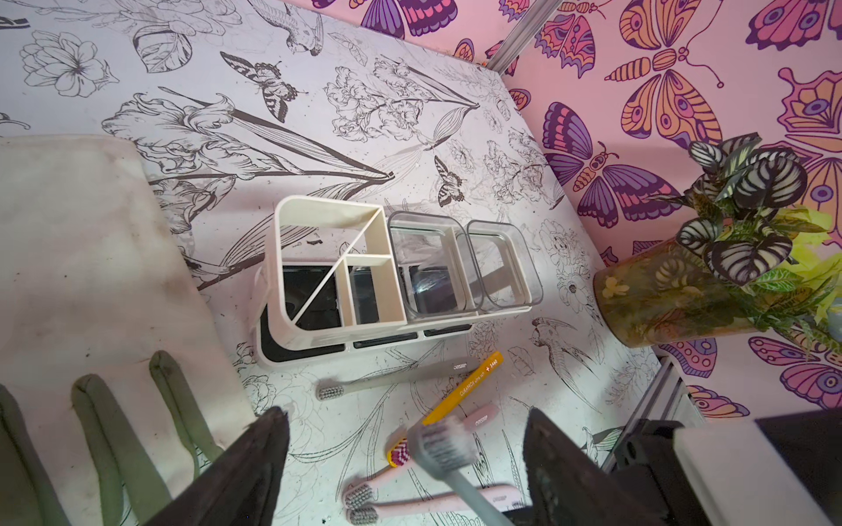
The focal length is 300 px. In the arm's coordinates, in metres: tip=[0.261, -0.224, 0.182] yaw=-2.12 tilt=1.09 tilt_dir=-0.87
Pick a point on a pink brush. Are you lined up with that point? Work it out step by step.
Pink brush: pixel (358, 495)
Spot straight below the gripper: (407, 424)
Gap right in the image ≈ 0.055 m, after correcting for the viewing angle (in raw pixels, the point is left of the landing spot)
Gap up in the image ≈ -0.037 m
Image right, in the arm's axes = (cos(yaw), sin(yaw)) = (cos(-2.12), sin(-2.12)) = (-0.522, -0.853)
Image up, in the arm's axes = (-sin(yaw), cos(yaw)) = (0.853, -0.522)
Move = gap right * image right + gap up * image up = 0.055 * (-0.522, -0.853) + (-0.037) * (0.853, -0.522) = (-0.060, -0.028) m
Goal = tip + move = (0.261, -0.224) + (-0.060, -0.028) = (0.201, -0.252) m
Distance to move = sqrt((-0.060)^2 + (-0.028)^2) = 0.066 m
Lined up (within 0.02 m)? 0.066 >= 0.02, so no
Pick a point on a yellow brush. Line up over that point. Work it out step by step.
Yellow brush: pixel (399, 455)
Spot straight below the gripper: (407, 424)
Gap right in the image ≈ 0.084 m, after correcting for the viewing angle (in raw pixels, the point is left of the landing spot)
Gap up in the image ≈ -0.012 m
Image right, in the arm's axes = (cos(yaw), sin(yaw)) = (cos(-2.12), sin(-2.12)) = (-0.522, -0.853)
Image up, in the arm's axes = (-sin(yaw), cos(yaw)) = (0.853, -0.522)
Move = gap right * image right + gap up * image up = 0.084 * (-0.522, -0.853) + (-0.012) * (0.853, -0.522) = (-0.054, -0.065) m
Goal = tip + move = (0.261, -0.224) + (-0.054, -0.065) = (0.207, -0.289) m
Distance to move = sqrt((-0.054)^2 + (-0.065)^2) = 0.085 m
Lined up already (within 0.02 m)? 0.085 >= 0.02, so no
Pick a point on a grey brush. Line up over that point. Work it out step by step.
Grey brush: pixel (457, 366)
Spot straight below the gripper: (407, 424)
Gap right in the image ≈ 0.160 m
Gap up in the image ≈ 0.063 m
Image right, in the arm's axes = (cos(yaw), sin(yaw)) = (cos(-2.12), sin(-2.12)) = (-0.522, -0.853)
Image up, in the arm's axes = (-sin(yaw), cos(yaw)) = (0.853, -0.522)
Move = gap right * image right + gap up * image up = 0.160 * (-0.522, -0.853) + 0.063 * (0.853, -0.522) = (-0.030, -0.169) m
Goal = tip + move = (0.261, -0.224) + (-0.030, -0.169) = (0.231, -0.393) m
Distance to move = sqrt((-0.030)^2 + (-0.169)^2) = 0.172 m
Lined up already (within 0.02 m)? 0.172 >= 0.02, so no
